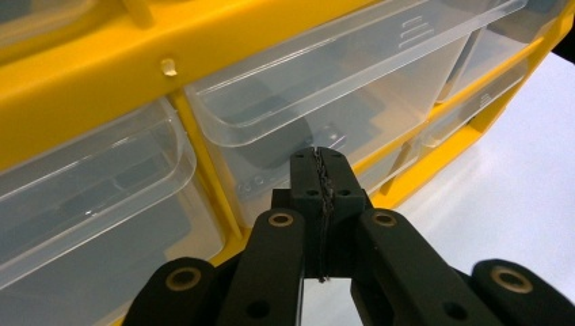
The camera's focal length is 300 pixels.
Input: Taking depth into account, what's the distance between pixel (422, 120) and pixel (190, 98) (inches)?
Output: 5.4 inches
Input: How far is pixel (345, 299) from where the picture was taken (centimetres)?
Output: 21.9 centimetres
